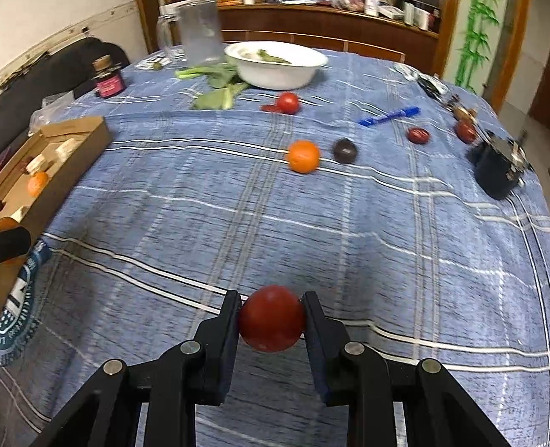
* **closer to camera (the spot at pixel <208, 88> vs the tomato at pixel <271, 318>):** tomato at pixel <271, 318>
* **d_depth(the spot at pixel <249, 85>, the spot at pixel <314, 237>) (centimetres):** 16
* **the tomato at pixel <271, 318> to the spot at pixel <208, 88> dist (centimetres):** 39
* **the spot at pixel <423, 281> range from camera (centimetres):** 17
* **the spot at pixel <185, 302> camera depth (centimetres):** 16
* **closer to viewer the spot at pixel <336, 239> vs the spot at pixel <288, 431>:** spot at pixel <288, 431>
